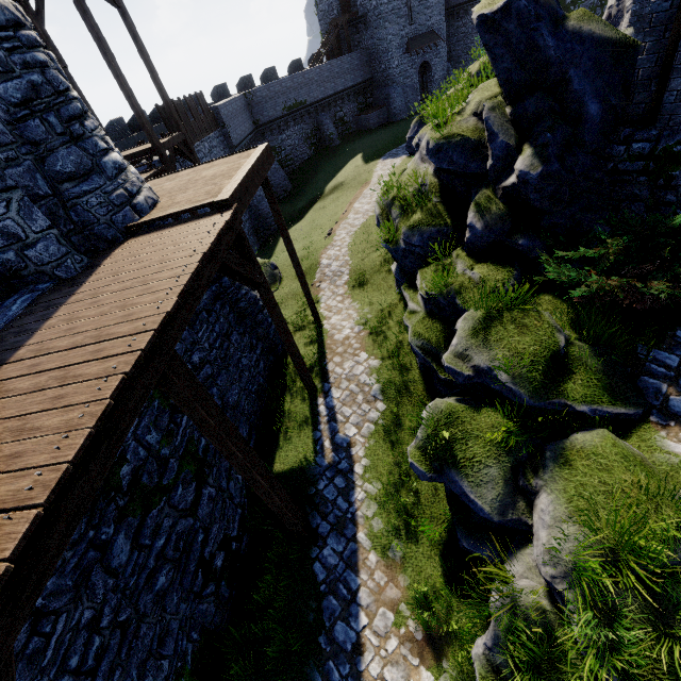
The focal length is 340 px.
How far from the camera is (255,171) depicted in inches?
342

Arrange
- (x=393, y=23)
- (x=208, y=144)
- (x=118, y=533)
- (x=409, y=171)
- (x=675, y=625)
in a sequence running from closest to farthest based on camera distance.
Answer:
(x=675, y=625), (x=118, y=533), (x=409, y=171), (x=208, y=144), (x=393, y=23)

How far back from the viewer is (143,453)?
6.06m

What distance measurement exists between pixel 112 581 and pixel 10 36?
29.4 feet

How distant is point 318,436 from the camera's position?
9234mm

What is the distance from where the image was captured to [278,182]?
32.6m

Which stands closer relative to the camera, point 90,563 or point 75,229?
point 90,563

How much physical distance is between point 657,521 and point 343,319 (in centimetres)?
981

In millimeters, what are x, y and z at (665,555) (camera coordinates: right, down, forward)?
(3742, 2481, 3920)

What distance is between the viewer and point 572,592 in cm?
423

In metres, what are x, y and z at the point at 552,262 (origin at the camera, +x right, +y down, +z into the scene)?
(4.10, -1.51, 6.57)

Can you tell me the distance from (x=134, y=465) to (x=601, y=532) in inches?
275

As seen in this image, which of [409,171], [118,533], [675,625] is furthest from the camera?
[409,171]

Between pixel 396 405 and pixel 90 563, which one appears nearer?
pixel 90 563

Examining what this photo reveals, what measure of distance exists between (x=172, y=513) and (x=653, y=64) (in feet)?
38.7

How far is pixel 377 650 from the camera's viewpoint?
5.75 m

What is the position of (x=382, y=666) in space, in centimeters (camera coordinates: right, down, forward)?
(69, 535, 558)

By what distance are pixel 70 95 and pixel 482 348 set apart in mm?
9440

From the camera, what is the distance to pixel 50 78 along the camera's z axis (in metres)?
6.30

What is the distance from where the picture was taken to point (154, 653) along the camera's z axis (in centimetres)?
518

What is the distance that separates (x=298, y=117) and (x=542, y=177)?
111 feet

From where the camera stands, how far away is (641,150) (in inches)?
258

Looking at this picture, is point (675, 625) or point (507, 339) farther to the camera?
point (507, 339)
